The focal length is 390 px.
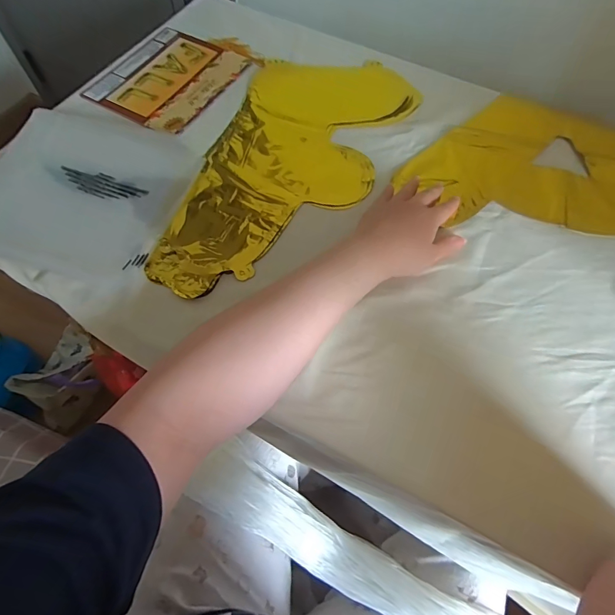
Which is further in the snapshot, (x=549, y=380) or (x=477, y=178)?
(x=477, y=178)

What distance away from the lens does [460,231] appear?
1.522 ft

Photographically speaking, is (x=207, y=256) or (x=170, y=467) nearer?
(x=170, y=467)

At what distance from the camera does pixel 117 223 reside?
1.452 feet

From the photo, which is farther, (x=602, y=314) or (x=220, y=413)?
(x=602, y=314)

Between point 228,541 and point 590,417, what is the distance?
16.75 inches

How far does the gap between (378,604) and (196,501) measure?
0.261m

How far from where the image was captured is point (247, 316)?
33.0 cm

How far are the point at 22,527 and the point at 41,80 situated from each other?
199.7 cm

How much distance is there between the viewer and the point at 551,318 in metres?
0.410

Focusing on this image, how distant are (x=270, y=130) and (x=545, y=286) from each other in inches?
15.63

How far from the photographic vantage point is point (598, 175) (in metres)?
0.500

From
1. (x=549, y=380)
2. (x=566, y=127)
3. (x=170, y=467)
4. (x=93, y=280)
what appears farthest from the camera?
(x=566, y=127)

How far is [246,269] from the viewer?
43.0 cm

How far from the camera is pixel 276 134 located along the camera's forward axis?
53.3cm

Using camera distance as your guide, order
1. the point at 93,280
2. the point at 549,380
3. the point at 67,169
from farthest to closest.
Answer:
the point at 67,169 > the point at 93,280 > the point at 549,380

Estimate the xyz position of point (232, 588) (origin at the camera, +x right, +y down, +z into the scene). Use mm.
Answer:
(-89, 335, 467)

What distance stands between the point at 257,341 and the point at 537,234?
0.357 meters

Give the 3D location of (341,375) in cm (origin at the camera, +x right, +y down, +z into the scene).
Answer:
(3.3, 6.6, 37.8)

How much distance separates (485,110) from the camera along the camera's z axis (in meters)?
0.565

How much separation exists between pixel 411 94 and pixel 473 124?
9.9cm

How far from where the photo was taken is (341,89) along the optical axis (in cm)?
56.9

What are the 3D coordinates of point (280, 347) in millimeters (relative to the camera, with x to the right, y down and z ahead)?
(-23, 35, 340)
